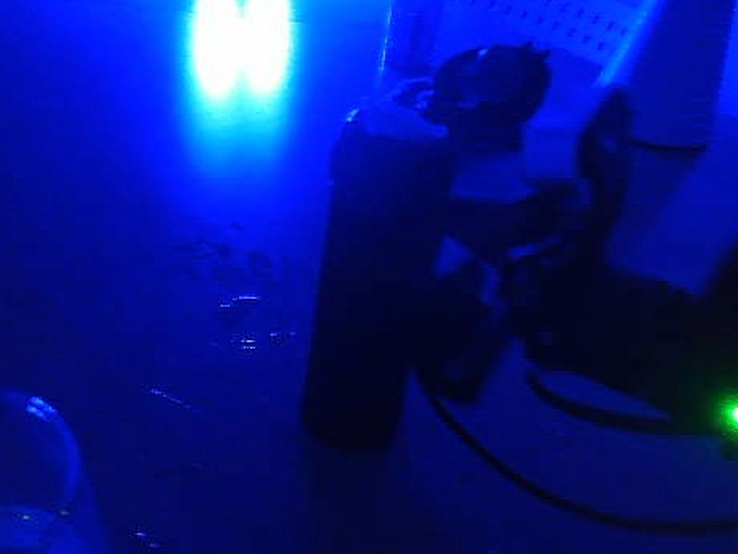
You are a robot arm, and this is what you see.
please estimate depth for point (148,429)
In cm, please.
I'd estimate 44.7 cm.

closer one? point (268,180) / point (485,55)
It's point (485,55).

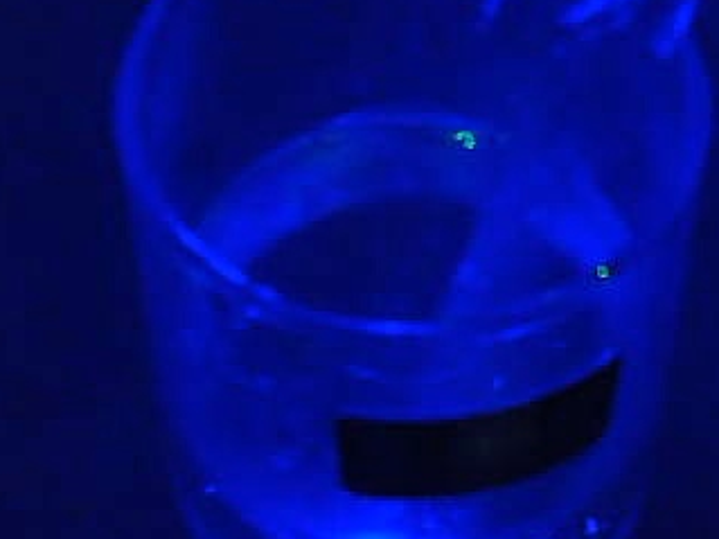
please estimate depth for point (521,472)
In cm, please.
I'd estimate 10.8 cm.

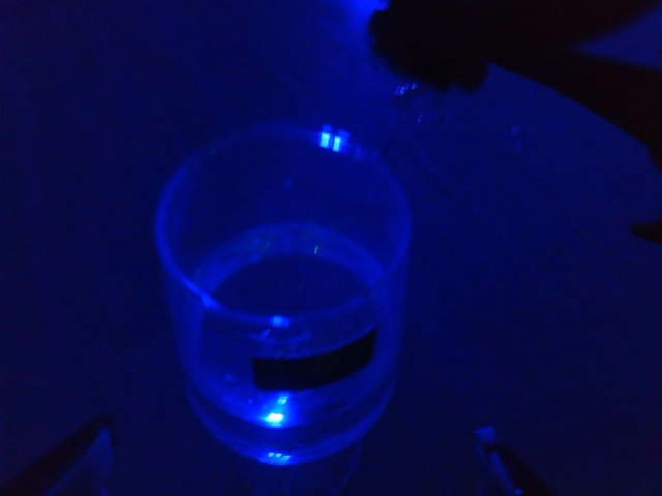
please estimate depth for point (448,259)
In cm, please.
I'd estimate 37.5 cm.

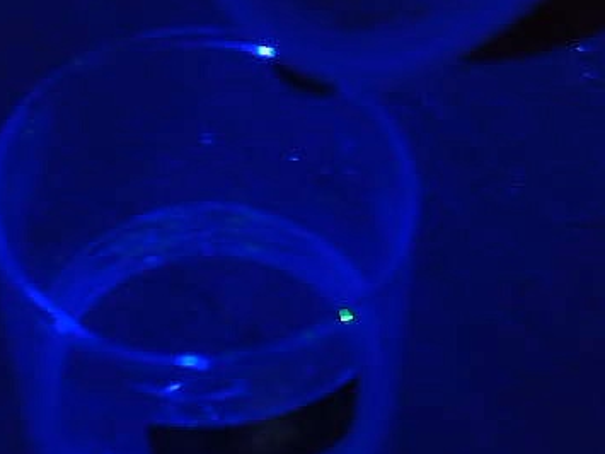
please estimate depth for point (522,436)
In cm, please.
I'd estimate 32.2 cm.

